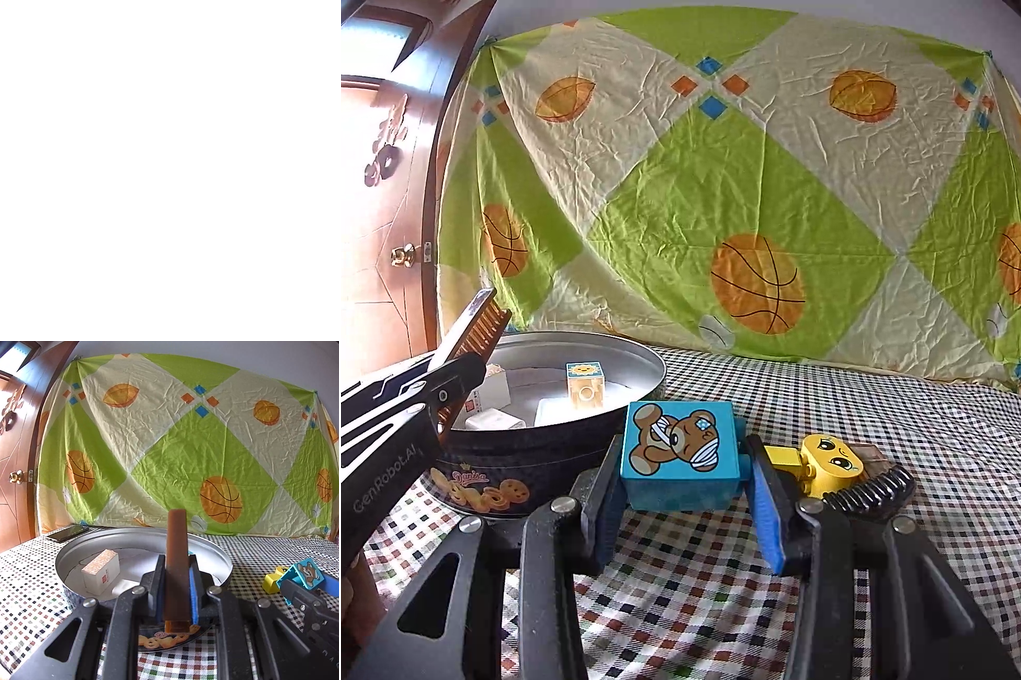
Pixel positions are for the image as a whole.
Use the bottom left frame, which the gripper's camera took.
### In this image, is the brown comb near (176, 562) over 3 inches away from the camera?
yes

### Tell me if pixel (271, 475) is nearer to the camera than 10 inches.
no

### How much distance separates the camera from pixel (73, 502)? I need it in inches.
about 20.8 inches

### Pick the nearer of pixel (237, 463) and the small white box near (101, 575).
the small white box near (101, 575)

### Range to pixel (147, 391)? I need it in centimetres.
about 46.1 centimetres

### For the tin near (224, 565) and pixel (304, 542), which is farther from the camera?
pixel (304, 542)

